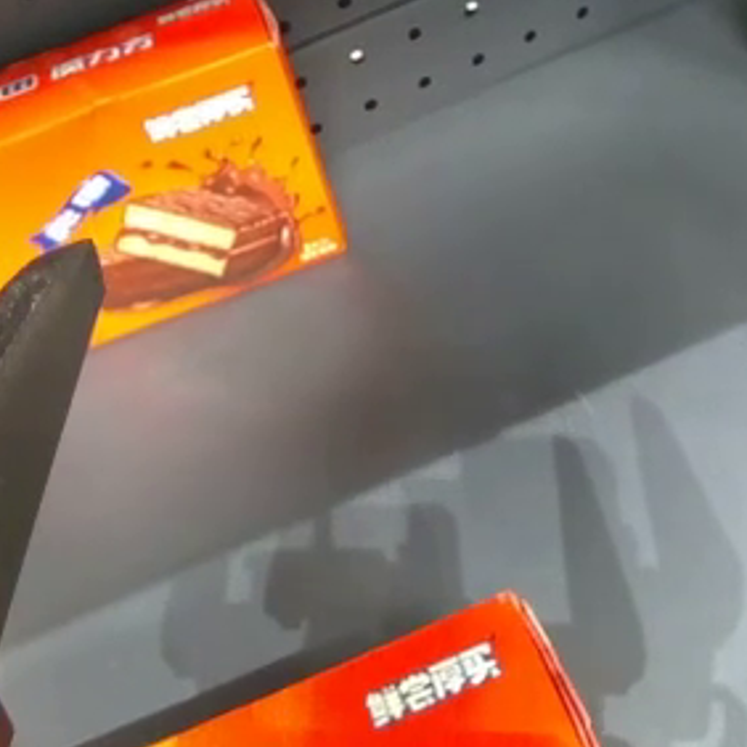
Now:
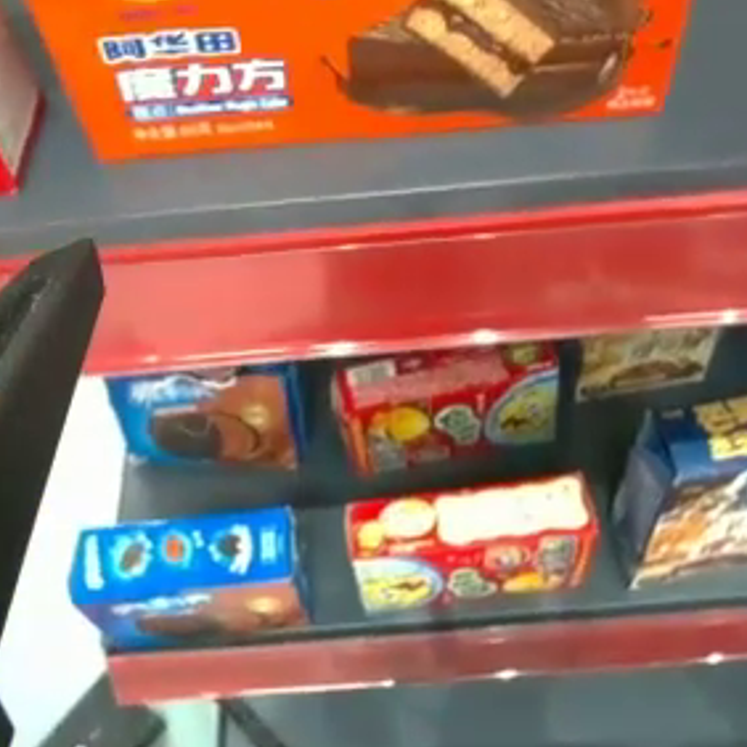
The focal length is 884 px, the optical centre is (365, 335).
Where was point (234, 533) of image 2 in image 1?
out of view
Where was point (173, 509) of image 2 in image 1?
out of view
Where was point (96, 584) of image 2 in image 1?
out of view
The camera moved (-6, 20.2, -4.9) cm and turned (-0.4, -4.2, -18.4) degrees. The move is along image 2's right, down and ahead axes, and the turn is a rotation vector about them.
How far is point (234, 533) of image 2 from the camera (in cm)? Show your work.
Same point in image 1: out of view, so can't triangulate
Depth by eye ≈ 55.1 cm
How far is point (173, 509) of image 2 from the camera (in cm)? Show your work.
Same point in image 1: out of view, so can't triangulate
Depth by eye ≈ 62.1 cm
